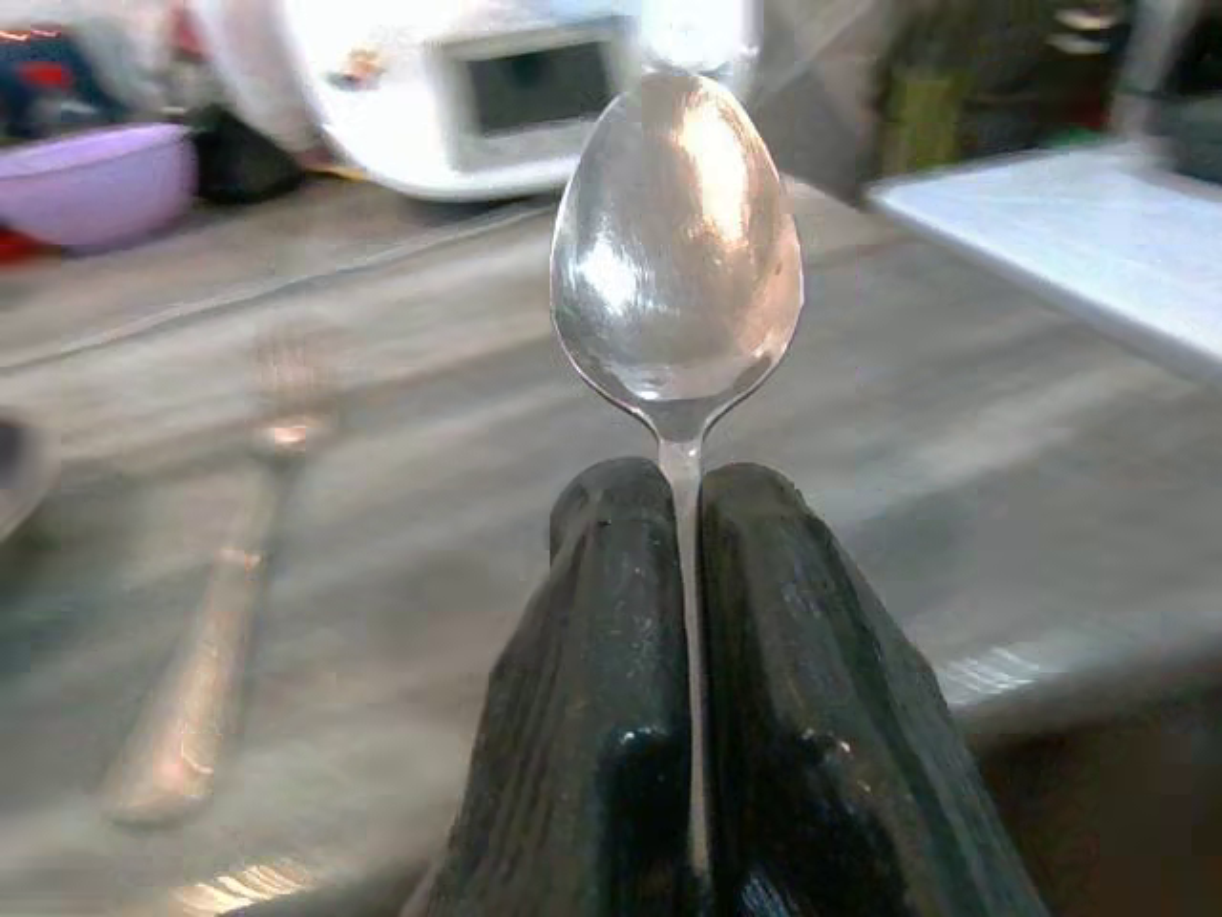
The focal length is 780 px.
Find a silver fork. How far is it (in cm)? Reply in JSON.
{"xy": [220, 614], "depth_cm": 20.9}
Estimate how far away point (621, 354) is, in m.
0.123
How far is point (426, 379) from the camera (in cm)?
31.3
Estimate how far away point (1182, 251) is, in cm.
33.6
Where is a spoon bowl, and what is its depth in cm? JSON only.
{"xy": [674, 237], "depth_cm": 12.5}
